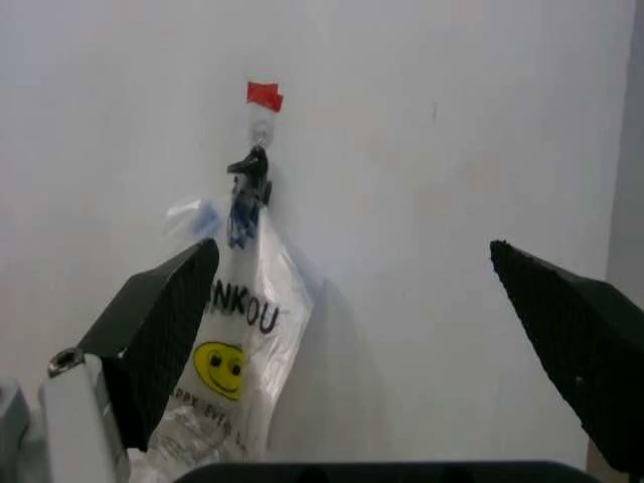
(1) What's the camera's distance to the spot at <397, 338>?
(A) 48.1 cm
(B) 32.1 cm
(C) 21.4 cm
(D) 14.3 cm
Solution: (A)
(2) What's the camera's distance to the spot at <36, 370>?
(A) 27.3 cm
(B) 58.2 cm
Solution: (B)
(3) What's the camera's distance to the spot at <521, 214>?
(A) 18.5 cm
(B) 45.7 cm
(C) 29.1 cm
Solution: (B)
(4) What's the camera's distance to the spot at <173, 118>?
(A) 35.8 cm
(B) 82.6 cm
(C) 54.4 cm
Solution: (C)
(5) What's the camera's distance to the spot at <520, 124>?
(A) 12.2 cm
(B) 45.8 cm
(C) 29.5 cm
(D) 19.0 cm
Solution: (B)
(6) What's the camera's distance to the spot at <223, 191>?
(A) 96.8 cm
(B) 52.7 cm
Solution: (B)
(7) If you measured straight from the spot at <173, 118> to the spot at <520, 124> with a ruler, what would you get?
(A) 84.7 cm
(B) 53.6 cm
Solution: (B)
